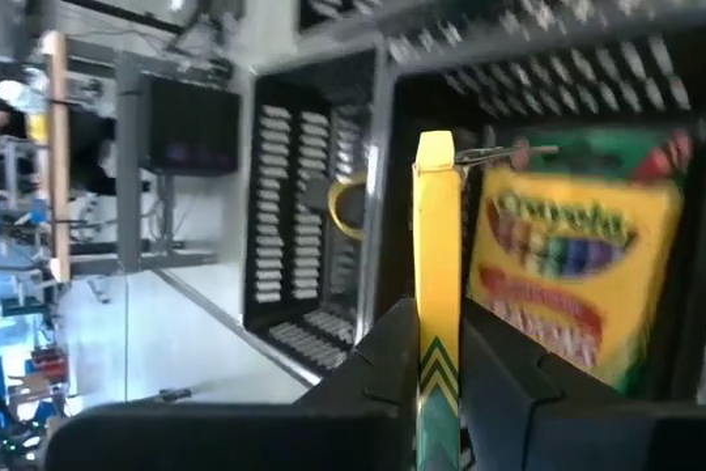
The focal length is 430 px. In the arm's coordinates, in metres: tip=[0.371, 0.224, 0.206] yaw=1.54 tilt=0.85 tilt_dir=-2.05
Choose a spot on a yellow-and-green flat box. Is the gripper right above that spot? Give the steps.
Yellow-and-green flat box: at (436, 236)
Going straight down, the gripper lands at: (545, 291)
Error right in the picture: about 0.012 m, ignoring height (the point only appears left of the landing spot because of the viewpoint)
Error up in the picture: about 0.020 m
Picture right, in the arm's axes = (cos(yaw), sin(yaw)) = (cos(1.54), sin(1.54)) = (0.031, 1.000)
Picture up, in the arm's axes = (-sin(yaw), cos(yaw)) = (-1.000, 0.031)
Move = error right * picture right + error up * picture up = 0.012 * (0.031, 1.000) + 0.020 * (-1.000, 0.031) = (-0.020, 0.013) m
Target = tip + move = (0.371, 0.224) + (-0.020, 0.013) = (0.351, 0.237) m
Distance to move = sqrt((-0.020)^2 + 0.013^2) = 0.024 m
Lined up (within 0.02 m)? 0.024 >= 0.02, so no
